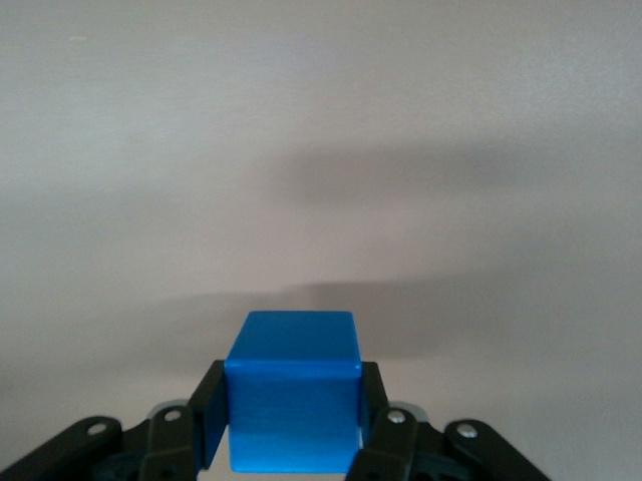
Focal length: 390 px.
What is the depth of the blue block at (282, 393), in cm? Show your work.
True span ≈ 4.8 cm
Opposite edges: (227, 397), (360, 388)
Span in the image = √((360 - 227)² + (397 - 388)²) = 133 px
Depth = focal length · true span / span in the image = 390 · 4.8 / 133 = 14.1 cm
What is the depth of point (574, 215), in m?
0.22
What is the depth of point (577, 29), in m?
0.20
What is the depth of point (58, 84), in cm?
20.2
